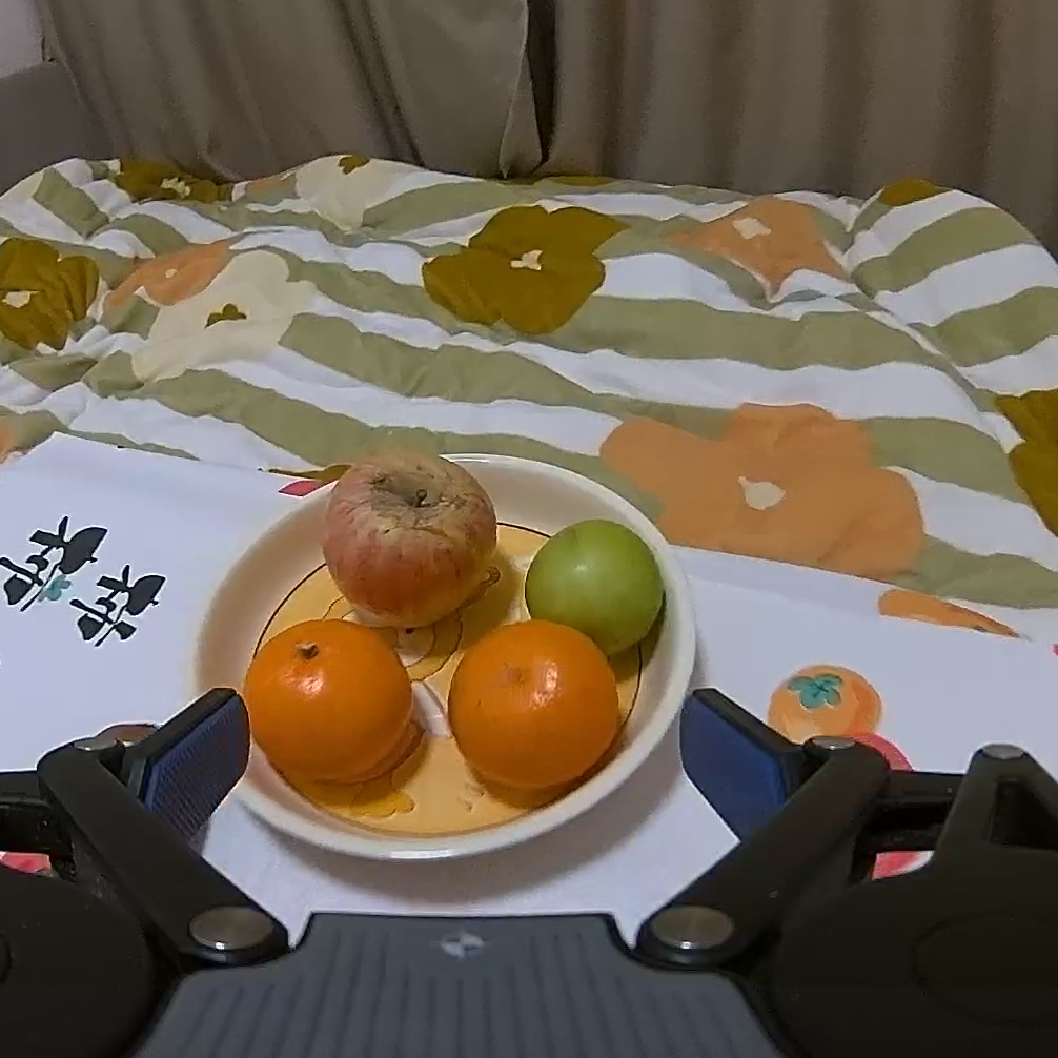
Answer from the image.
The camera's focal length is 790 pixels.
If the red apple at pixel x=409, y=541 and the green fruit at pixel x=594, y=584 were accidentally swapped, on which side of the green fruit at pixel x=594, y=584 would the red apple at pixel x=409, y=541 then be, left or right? right
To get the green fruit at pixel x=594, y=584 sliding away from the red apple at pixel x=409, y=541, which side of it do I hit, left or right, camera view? left
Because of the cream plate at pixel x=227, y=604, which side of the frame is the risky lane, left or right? left
